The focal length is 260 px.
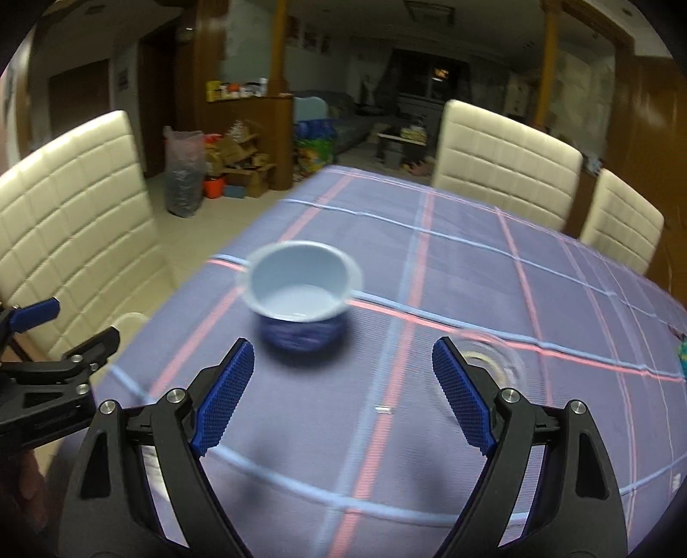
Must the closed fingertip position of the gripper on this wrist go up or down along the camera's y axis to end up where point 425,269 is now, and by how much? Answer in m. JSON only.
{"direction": "up", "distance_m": 0.044}

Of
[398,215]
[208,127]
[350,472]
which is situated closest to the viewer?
[350,472]

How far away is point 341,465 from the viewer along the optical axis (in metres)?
0.133

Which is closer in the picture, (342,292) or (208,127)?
(342,292)

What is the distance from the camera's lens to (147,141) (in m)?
2.278

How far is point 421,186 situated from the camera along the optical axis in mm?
500

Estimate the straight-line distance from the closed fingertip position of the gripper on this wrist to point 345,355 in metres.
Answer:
0.073

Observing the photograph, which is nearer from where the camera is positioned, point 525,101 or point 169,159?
point 169,159

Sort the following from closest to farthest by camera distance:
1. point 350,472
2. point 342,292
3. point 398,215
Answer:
point 350,472, point 342,292, point 398,215

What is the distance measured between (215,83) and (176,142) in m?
0.805

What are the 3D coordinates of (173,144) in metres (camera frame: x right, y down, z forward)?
(-1.313, -1.021, 1.559)

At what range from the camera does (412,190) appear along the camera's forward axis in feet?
1.553

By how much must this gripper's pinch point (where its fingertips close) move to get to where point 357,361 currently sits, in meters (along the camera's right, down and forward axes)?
(0.010, 0.029, 0.065)

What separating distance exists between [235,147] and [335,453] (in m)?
2.230

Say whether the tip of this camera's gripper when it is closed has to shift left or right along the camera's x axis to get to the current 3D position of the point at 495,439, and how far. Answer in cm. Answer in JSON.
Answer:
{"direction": "right", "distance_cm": 4.3}

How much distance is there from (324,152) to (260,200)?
837 mm

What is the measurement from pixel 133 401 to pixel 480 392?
0.731 feet

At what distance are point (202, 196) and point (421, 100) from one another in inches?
188.82

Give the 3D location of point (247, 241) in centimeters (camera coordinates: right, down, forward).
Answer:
(-11.4, -4.1, 30.3)

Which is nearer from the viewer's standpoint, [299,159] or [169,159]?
[169,159]

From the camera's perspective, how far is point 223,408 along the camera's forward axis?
77 millimetres

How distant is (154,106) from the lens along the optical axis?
205.2cm

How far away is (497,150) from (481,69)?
5246mm

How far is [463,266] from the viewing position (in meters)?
0.300

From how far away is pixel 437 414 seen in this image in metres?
0.162

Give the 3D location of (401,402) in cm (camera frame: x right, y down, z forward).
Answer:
(4.2, 9.0, 17.0)

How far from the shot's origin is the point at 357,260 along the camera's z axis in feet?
0.952
